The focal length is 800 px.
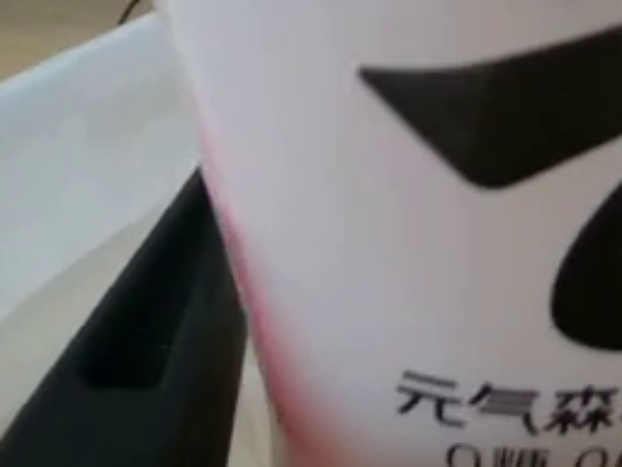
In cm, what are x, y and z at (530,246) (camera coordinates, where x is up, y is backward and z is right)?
(-0.1, -5.5, 1.6)

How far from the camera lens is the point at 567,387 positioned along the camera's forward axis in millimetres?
63

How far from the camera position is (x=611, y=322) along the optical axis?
0.06 m

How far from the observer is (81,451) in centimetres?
7.7

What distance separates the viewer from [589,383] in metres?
0.06

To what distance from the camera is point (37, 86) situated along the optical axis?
0.441 feet

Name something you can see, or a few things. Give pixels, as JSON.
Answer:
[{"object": "white bottle", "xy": [591, 59]}]

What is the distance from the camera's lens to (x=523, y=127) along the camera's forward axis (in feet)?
0.17

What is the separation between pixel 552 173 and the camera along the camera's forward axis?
5.3cm

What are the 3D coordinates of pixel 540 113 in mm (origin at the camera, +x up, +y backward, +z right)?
(8, -51, 15)

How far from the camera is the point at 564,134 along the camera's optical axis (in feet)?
0.17
